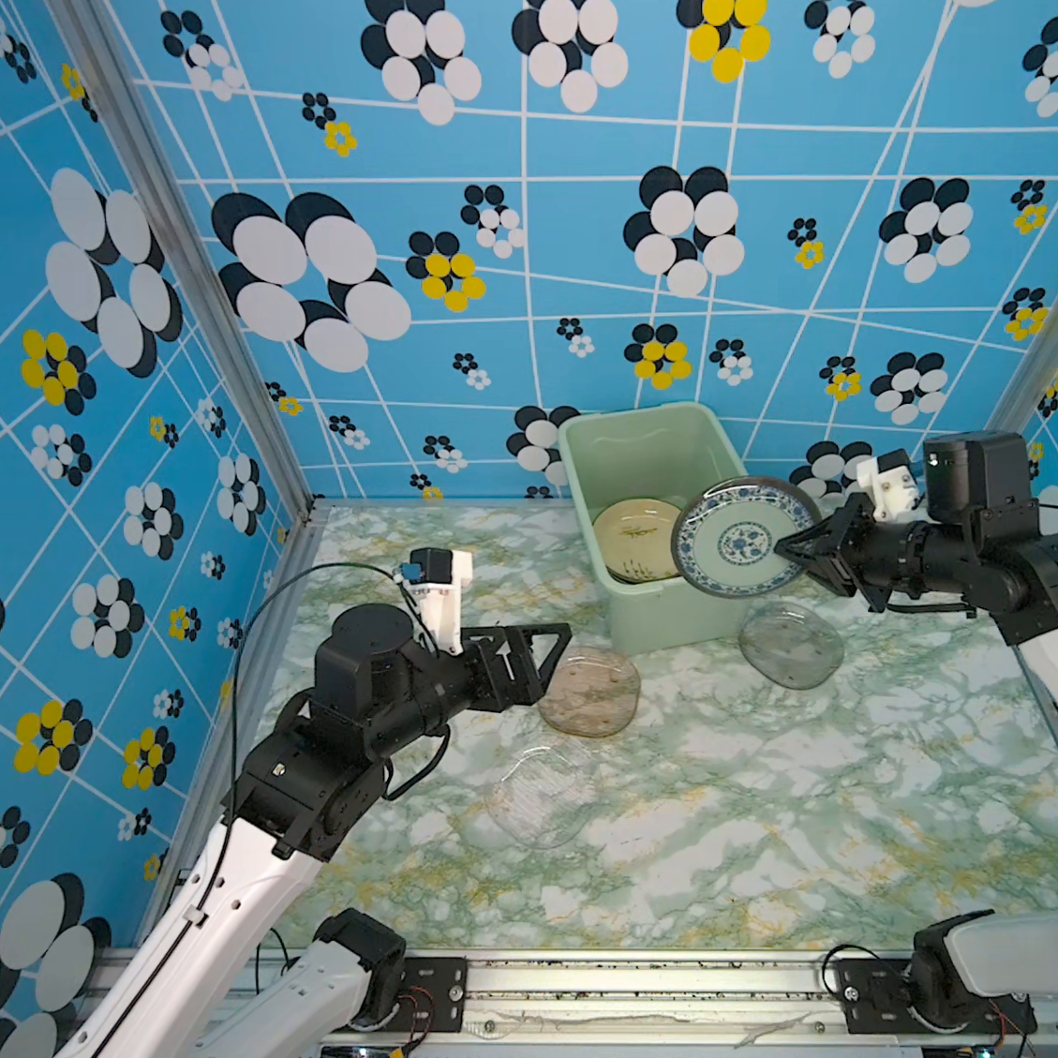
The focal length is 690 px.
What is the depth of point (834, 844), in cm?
85.8
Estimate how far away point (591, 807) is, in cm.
88.4
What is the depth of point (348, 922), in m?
0.679
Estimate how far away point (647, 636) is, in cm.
102.3
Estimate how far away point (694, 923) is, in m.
0.801
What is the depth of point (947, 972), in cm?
65.2
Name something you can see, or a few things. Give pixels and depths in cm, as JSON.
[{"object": "clear glass plate", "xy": [546, 796], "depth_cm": 89.8}]
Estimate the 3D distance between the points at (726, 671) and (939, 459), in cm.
55.1
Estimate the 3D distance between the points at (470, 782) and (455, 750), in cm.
5.2
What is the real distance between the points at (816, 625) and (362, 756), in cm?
75.5
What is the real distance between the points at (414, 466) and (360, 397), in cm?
15.9
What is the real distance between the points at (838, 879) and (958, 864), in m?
0.151
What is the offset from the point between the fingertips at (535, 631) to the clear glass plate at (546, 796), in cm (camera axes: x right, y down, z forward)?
-0.3, 23.6, 22.7
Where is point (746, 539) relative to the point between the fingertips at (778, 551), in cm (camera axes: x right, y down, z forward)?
-2.8, -1.3, 1.8
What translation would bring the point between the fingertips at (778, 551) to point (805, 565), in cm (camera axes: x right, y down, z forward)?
0.9, 1.4, -5.7
